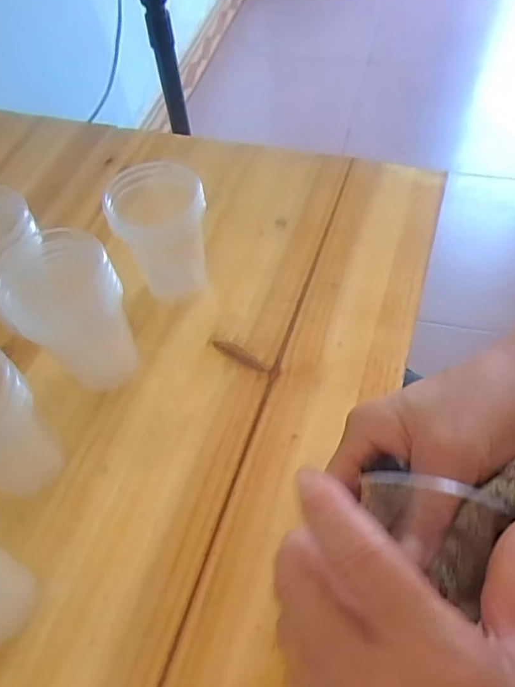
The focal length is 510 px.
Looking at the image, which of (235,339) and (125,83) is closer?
(235,339)

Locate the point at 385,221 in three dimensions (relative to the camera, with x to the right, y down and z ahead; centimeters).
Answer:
(10.6, -9.7, 42.7)

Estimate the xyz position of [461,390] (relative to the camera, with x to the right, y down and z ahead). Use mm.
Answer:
(93, 23, 227)

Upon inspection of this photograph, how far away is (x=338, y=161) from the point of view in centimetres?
46.6

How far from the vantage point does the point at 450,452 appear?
0.213 meters

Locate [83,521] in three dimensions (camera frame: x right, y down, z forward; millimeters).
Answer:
(-105, 108, 296)

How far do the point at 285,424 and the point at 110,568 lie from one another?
13.5 cm

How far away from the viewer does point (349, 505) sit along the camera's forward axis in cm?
16.6

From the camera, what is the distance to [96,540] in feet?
0.948

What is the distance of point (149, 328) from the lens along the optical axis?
1.247 feet

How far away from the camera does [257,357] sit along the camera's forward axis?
0.357 meters

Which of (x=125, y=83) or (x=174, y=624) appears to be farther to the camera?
(x=125, y=83)

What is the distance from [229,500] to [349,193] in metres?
0.287

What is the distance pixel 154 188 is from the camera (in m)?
0.355

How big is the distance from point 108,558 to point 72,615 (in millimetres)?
34

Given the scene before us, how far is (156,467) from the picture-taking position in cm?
31.2

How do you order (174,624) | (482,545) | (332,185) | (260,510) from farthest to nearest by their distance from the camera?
1. (332,185)
2. (260,510)
3. (174,624)
4. (482,545)

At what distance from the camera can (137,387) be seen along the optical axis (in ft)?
1.155

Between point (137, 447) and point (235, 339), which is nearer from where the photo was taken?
point (137, 447)

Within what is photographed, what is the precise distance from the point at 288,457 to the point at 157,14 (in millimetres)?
847

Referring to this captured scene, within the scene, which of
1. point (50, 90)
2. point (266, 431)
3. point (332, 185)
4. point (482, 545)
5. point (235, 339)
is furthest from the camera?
point (50, 90)

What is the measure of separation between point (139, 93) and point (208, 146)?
0.811 m

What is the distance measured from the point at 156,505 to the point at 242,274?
7.62 inches
